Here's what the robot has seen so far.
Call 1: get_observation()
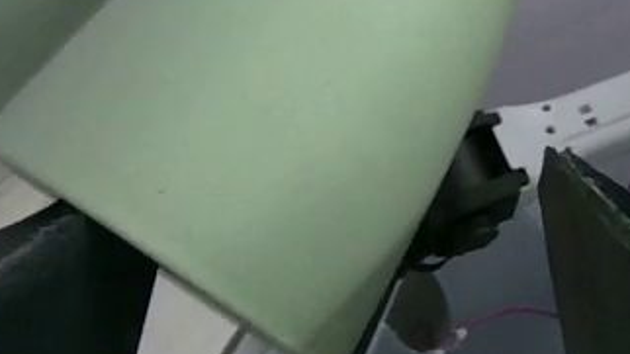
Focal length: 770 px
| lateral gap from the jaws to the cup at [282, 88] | Left 0.009 m. |
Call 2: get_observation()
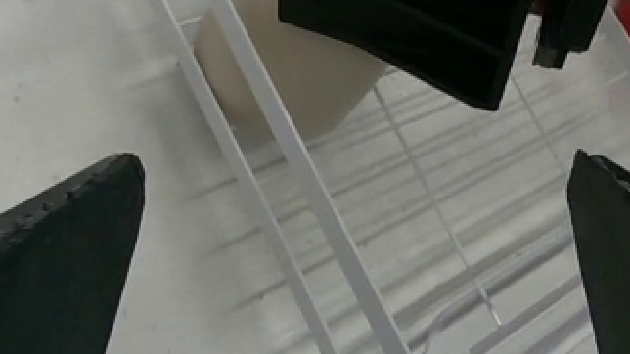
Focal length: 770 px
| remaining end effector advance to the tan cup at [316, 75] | 0.112 m. |
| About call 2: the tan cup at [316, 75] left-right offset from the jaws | Left 0.019 m. |
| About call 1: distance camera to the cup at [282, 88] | 0.121 m. |
